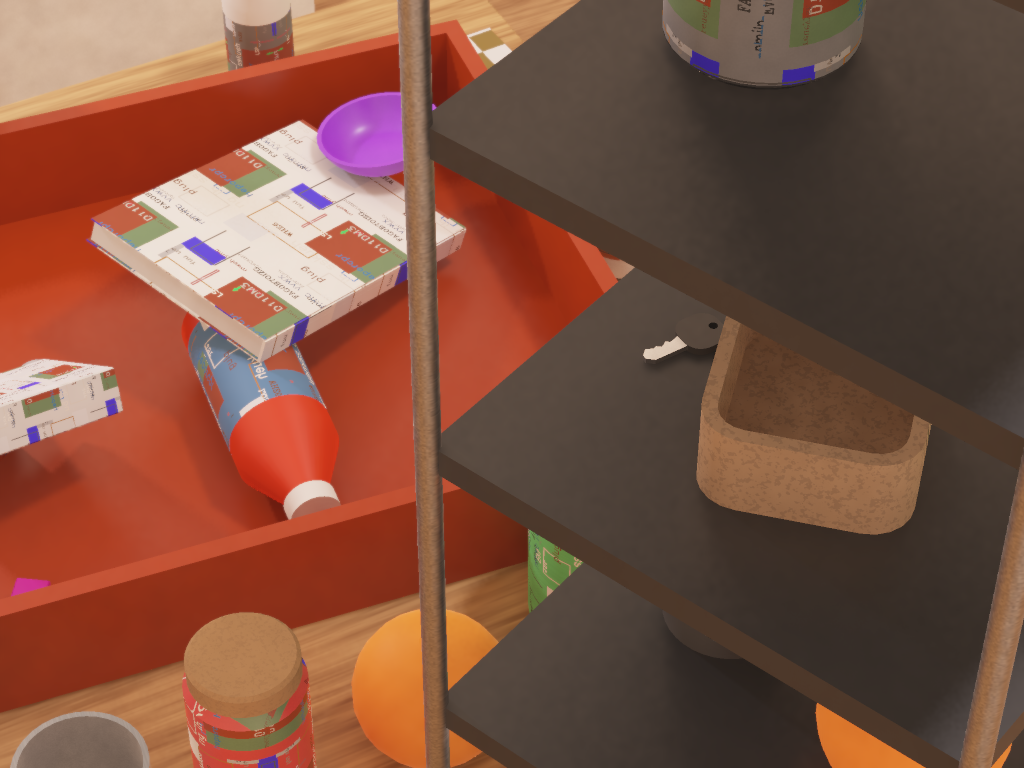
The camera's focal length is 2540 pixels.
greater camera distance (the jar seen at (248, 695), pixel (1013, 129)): the jar seen at (248, 695)
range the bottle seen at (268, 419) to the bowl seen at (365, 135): 0.9 feet
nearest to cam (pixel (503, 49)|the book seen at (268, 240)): the book seen at (268, 240)
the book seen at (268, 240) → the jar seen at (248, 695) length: 1.4 feet
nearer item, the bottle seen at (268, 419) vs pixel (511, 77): pixel (511, 77)
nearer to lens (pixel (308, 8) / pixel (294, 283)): pixel (294, 283)
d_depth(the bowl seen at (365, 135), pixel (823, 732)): 1.8 feet
